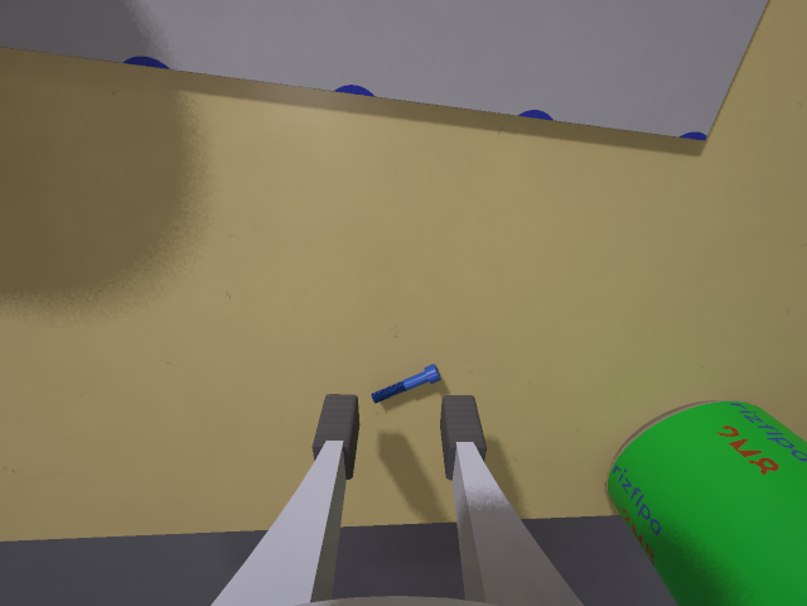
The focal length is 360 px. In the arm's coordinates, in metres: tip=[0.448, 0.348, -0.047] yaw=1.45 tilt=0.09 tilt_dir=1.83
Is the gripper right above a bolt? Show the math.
Bolt: at (409, 383)
Going straight down, the gripper lands at: (395, 372)
Gap right in the image: about 0.004 m
Gap up in the image: about -0.002 m
Image right, in the arm's axes = (cos(yaw), sin(yaw)) = (cos(1.45), sin(1.45)) = (0.121, 0.993)
Image up, in the arm's axes = (-sin(yaw), cos(yaw)) = (-0.993, 0.121)
Move = gap right * image right + gap up * image up = 0.004 * (0.121, 0.993) + (-0.002) * (-0.993, 0.121) = (0.002, 0.004) m
Goal = tip + move = (0.448, 0.348) + (0.002, 0.004) = (0.450, 0.352) m
Distance to move = sqrt(0.002^2 + 0.004^2) = 0.004 m
Lined up (within 0.02 m)? 0.004 < 0.02, so yes
